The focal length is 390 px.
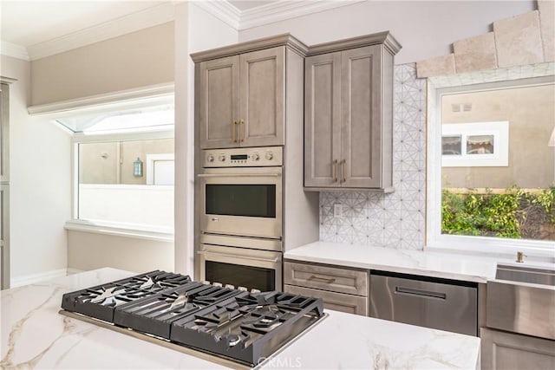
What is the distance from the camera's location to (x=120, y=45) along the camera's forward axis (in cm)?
374

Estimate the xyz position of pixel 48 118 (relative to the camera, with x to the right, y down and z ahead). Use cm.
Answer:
(-257, -75, 439)

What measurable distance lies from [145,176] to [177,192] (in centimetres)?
134

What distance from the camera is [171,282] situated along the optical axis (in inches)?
58.2

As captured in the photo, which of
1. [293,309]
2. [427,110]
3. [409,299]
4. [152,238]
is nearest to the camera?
[293,309]

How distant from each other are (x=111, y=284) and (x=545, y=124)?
2.63 meters

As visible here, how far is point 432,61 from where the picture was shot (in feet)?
8.43

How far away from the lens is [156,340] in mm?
1026

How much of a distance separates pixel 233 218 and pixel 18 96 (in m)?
3.30

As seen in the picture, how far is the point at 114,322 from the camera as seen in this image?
1.13 metres

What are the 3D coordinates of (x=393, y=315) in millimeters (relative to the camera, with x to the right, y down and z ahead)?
(646, 731, 2182)

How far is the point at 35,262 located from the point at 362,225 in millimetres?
3771

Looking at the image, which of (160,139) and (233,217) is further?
(160,139)

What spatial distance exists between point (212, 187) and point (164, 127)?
4.56 feet

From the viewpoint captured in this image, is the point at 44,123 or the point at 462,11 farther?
the point at 44,123

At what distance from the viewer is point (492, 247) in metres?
2.54

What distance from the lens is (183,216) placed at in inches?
113

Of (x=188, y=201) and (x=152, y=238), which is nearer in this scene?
(x=188, y=201)

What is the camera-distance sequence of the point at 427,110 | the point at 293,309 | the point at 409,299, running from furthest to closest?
the point at 427,110
the point at 409,299
the point at 293,309

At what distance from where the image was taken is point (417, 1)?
2.64m

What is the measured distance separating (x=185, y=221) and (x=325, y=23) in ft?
6.00

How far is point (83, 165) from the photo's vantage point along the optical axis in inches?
186

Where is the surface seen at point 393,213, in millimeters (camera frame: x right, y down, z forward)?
(813, 201, 2744)
